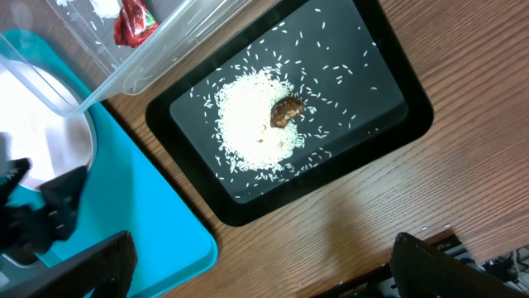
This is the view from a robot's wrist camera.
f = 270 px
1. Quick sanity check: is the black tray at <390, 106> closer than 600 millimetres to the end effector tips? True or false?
True.
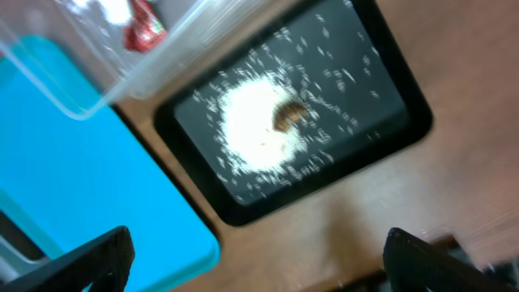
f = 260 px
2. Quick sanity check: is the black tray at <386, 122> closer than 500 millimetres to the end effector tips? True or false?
True.
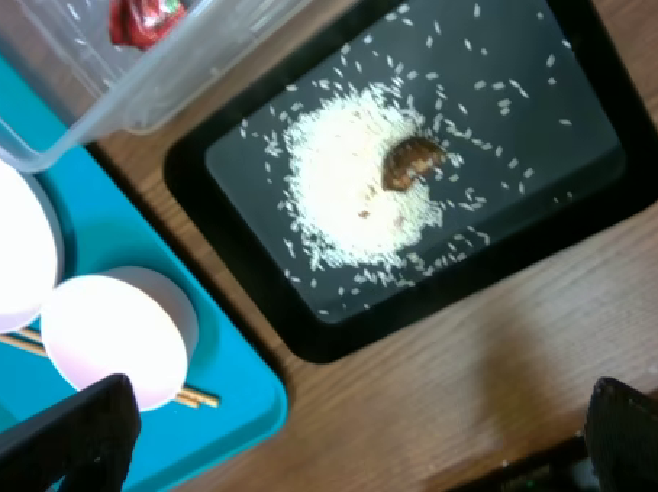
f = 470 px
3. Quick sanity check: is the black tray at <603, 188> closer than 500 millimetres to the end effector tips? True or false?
True.
